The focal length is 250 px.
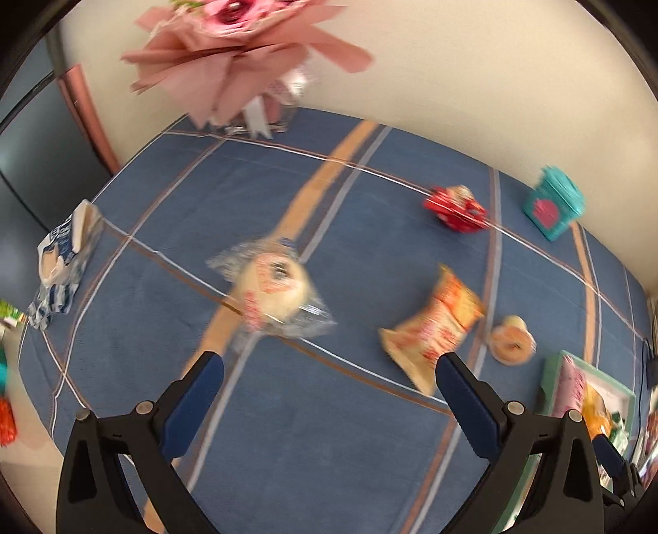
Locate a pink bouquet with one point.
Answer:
(243,54)

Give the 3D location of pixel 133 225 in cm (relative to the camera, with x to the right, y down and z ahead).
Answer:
(-26.8, -7.8, 26.4)

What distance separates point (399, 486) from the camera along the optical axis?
5.97 inches

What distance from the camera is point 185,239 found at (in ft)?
0.828

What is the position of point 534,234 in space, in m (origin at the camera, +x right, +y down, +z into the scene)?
(0.298, -0.068, 0.269)

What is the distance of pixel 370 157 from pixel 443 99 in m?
0.194

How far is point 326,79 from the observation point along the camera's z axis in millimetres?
357

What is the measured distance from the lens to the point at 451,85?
283mm

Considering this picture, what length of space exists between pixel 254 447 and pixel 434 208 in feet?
0.911

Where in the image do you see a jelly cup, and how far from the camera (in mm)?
(512, 341), 182 mm

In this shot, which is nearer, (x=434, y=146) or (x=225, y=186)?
(x=225, y=186)

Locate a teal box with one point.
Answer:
[552,205]

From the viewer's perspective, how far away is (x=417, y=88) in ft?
1.038

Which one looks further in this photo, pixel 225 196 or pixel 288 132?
pixel 288 132

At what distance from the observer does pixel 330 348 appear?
0.206 meters

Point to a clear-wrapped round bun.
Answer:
[271, 287]

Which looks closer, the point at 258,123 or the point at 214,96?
the point at 214,96

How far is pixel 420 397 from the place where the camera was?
0.187 meters

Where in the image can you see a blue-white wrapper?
(61, 255)

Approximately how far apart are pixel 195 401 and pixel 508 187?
1.501 feet

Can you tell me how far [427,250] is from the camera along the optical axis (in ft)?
0.815

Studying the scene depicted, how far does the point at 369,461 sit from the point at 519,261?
0.278 metres

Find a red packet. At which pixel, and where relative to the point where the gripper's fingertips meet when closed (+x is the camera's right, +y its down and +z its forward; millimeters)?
(457, 207), offset (135, -113, 101)
